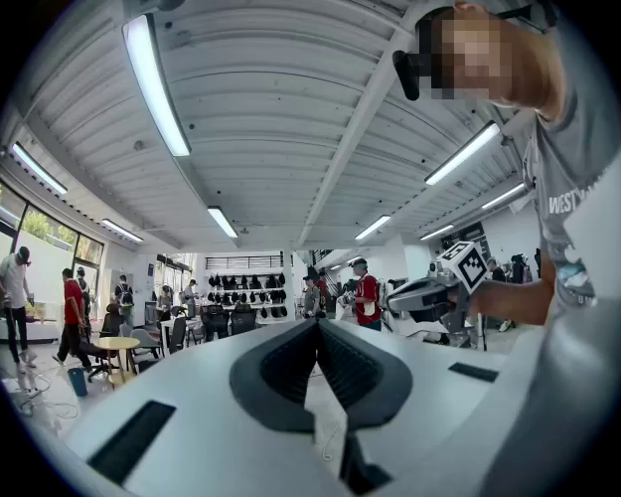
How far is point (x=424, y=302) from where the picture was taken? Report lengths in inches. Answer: 7.9 in
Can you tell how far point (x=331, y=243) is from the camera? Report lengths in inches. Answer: 197.5 in
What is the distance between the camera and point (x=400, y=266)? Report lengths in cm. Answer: 455.5 cm
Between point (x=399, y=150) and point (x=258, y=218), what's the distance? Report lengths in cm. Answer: 285.2 cm
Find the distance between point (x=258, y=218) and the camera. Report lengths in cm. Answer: 314.6 cm
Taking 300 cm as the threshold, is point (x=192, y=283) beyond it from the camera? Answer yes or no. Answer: yes
